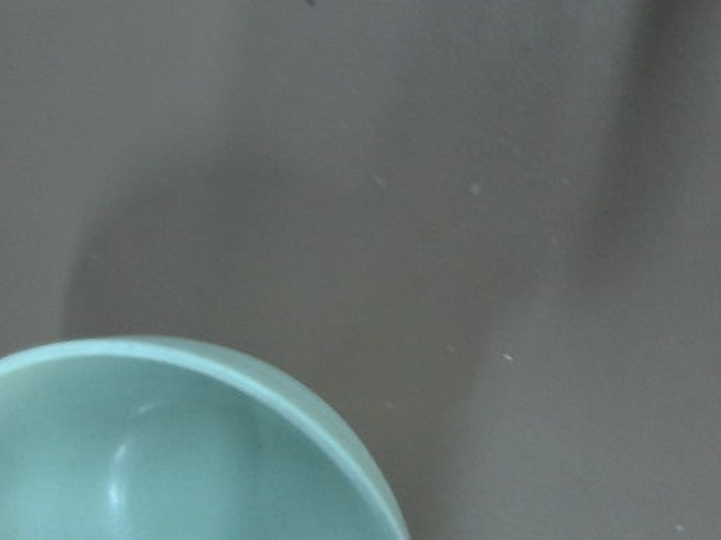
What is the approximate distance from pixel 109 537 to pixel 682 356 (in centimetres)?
19.3

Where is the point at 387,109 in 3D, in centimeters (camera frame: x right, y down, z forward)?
(0.9, -5.1, 20.7)

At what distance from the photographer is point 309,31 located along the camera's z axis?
8.17 inches

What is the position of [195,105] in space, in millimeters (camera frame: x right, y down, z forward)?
(-54, -54, 212)

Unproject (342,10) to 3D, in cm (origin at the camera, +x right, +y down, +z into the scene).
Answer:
(-0.6, -8.3, 20.7)

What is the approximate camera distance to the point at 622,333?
0.668 ft

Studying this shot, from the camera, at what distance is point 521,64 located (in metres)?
0.203

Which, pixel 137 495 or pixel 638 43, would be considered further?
pixel 137 495

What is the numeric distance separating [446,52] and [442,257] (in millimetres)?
65

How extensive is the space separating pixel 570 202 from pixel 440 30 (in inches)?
2.67

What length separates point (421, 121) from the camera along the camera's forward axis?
0.206 m

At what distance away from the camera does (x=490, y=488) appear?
0.705 feet

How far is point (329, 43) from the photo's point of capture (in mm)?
207

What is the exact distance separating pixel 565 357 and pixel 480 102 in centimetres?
8.5

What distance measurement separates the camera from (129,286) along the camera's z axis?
0.224 m

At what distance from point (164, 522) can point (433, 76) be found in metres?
0.171

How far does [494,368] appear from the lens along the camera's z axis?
0.209m

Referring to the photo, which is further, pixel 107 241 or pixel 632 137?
pixel 107 241

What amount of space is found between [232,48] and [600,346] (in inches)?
5.94

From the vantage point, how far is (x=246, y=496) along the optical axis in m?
0.215
